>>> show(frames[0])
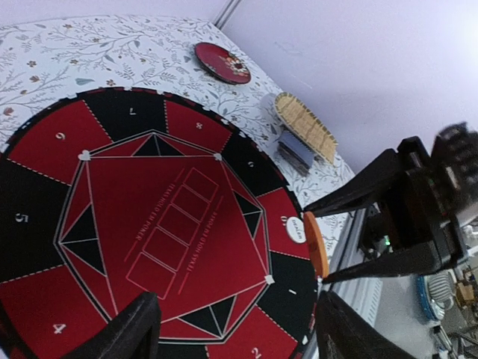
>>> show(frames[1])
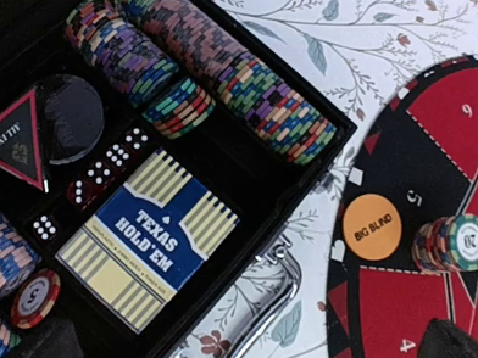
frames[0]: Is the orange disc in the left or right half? right
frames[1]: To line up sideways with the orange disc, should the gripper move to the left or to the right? right
